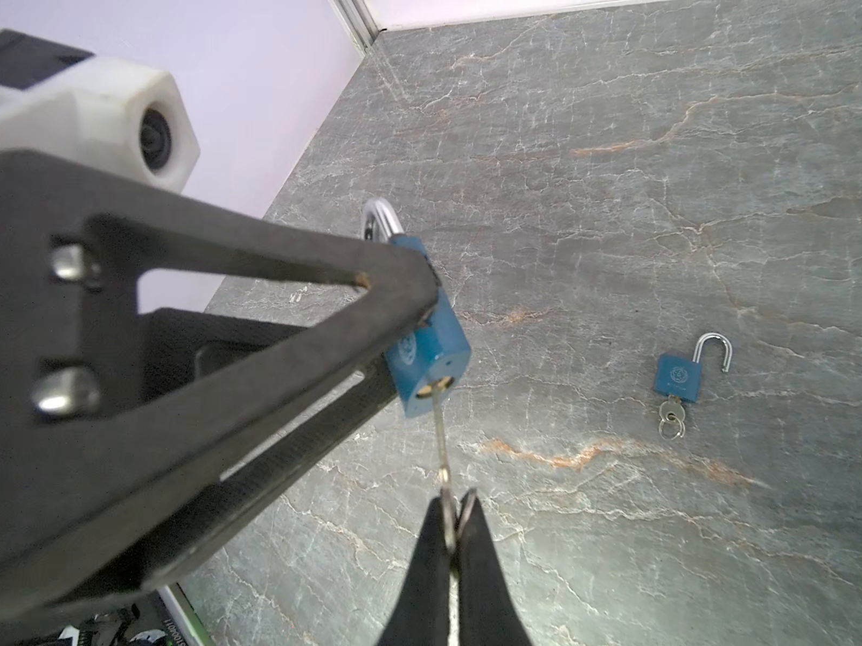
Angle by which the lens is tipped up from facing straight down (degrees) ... 35
